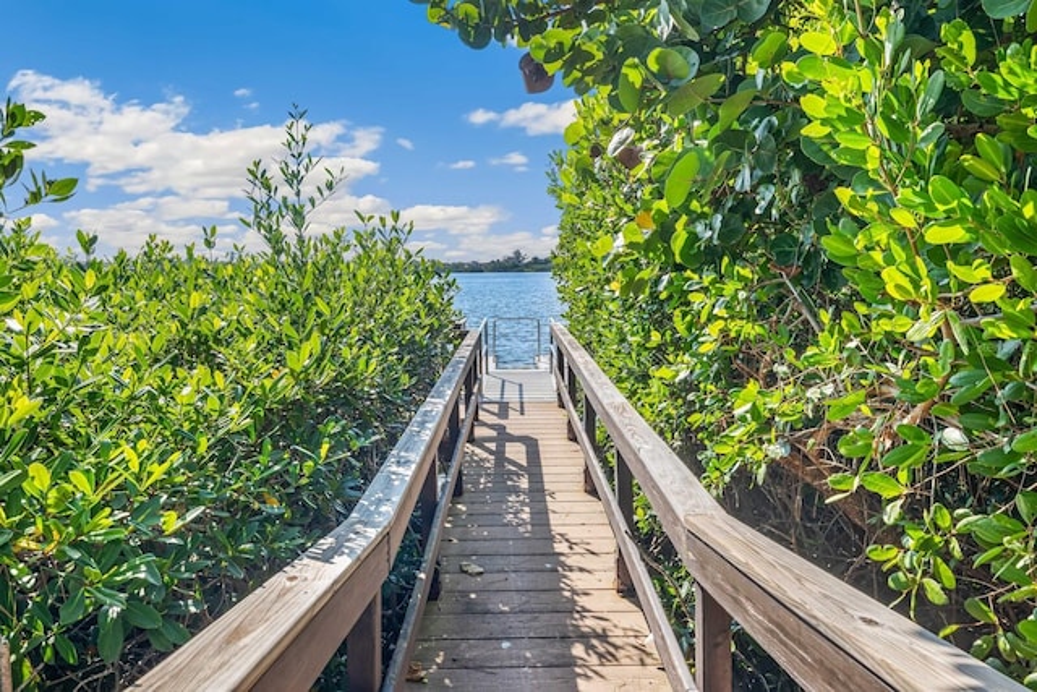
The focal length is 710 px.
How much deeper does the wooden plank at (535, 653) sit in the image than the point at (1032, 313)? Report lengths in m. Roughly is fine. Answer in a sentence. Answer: The wooden plank at (535, 653) is farther from the camera than the point at (1032, 313) by 1.3 m.
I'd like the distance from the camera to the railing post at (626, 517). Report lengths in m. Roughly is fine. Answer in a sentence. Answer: The camera sees the railing post at (626, 517) at a depth of 4.0 m.
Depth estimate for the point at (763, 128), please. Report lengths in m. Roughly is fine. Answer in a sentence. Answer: The point at (763, 128) lies at roughly 2.7 m from the camera.
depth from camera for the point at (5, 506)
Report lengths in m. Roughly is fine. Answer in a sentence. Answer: Measured from the camera, the point at (5, 506) is 2.6 m away.
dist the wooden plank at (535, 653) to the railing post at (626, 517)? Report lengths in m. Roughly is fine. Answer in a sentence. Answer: The direct distance between the wooden plank at (535, 653) and the railing post at (626, 517) works out to 0.9 m.
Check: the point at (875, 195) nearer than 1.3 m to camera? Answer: no
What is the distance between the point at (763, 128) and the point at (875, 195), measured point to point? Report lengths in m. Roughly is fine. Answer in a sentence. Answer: The vector from the point at (763, 128) to the point at (875, 195) has a length of 0.5 m.
